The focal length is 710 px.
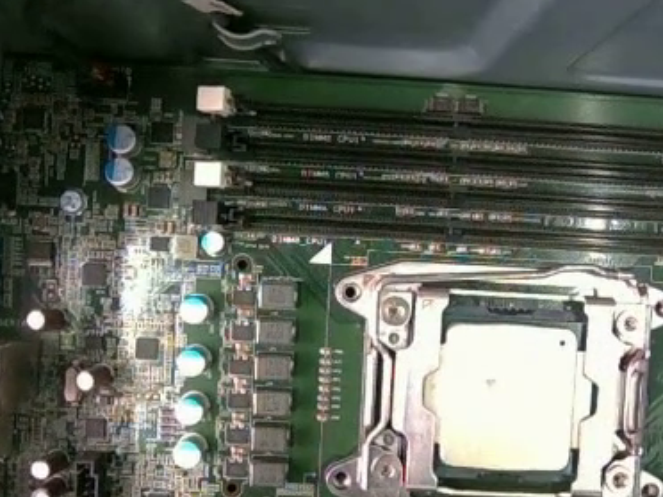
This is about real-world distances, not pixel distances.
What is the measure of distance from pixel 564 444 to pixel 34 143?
0.590 ft

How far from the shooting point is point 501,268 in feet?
0.696

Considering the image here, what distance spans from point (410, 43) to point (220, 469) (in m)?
0.135

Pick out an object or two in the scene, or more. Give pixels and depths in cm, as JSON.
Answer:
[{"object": "cpu", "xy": [503, 403], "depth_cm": 20.4}]

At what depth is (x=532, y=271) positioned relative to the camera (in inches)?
8.33

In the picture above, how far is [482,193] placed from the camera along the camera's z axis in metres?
0.212

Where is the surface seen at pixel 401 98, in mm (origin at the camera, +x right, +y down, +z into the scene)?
(21, -44, 215)

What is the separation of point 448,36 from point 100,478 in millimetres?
157

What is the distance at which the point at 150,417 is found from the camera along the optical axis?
208 millimetres

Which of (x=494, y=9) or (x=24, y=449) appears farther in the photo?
(x=24, y=449)

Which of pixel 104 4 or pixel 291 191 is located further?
pixel 291 191

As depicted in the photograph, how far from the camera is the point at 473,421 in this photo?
20.4cm

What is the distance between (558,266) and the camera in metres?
0.211

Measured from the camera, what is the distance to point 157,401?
0.685ft

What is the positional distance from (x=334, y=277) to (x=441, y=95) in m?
0.063

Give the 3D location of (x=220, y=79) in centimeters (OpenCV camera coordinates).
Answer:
(-3.3, -5.0, 21.3)

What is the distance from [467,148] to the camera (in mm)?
213
